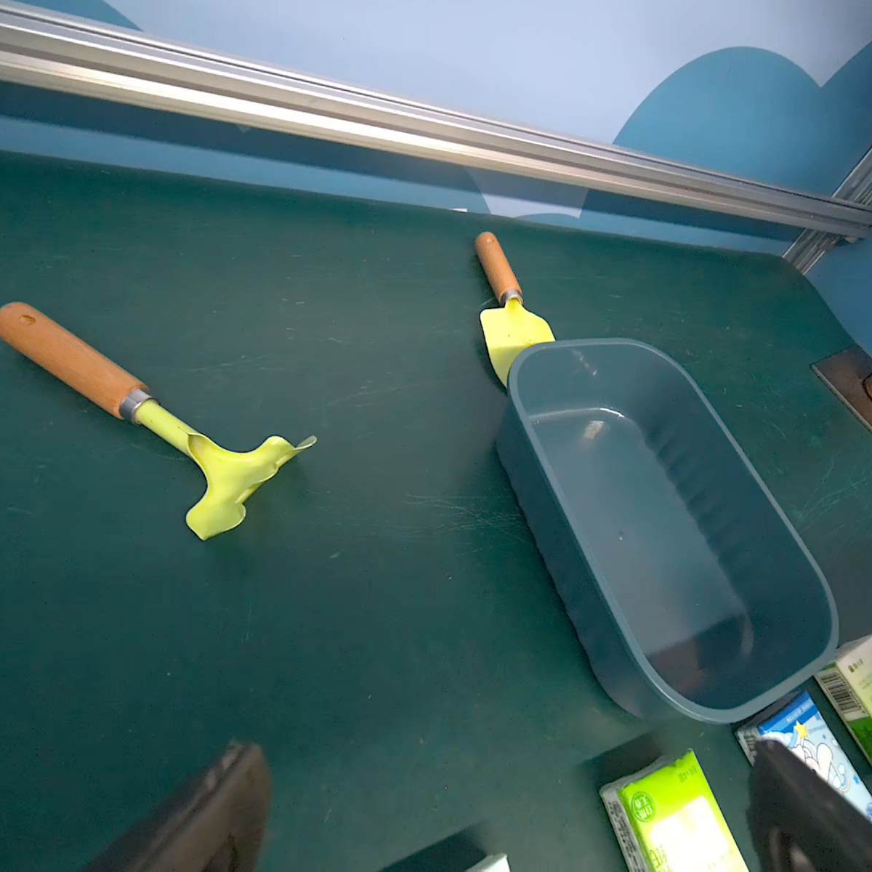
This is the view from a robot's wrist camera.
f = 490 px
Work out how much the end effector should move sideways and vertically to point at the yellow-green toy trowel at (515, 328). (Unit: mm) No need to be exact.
5 millimetres right and 1 millimetre up.
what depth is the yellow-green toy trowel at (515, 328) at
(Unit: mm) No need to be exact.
403 millimetres.
